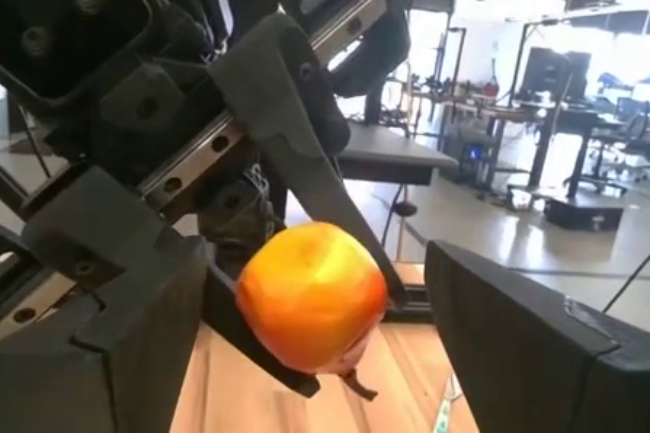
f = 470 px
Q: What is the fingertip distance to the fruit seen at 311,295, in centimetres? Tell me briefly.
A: The distance separating the fruit seen at 311,295 from the fingertips is 1.8 cm.
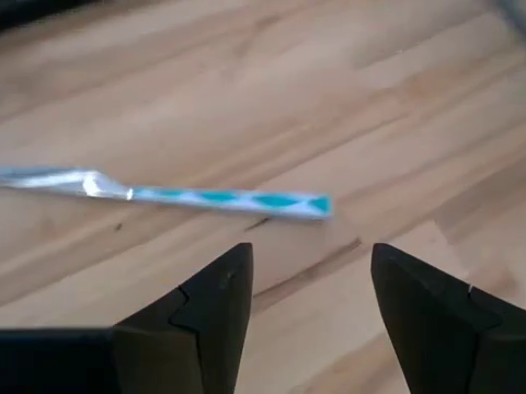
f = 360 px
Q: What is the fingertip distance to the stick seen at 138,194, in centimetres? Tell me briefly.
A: The distance separating the stick seen at 138,194 from the fingertips is 14.3 cm.
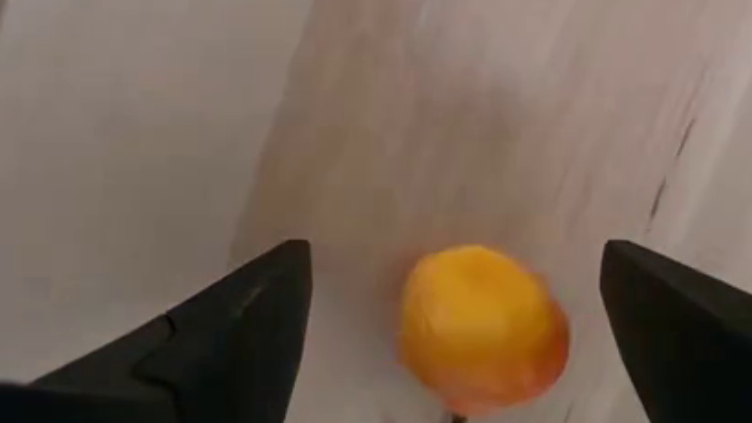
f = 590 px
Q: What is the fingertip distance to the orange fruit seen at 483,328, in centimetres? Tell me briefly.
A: The distance separating the orange fruit seen at 483,328 from the fingertips is 1.3 cm.
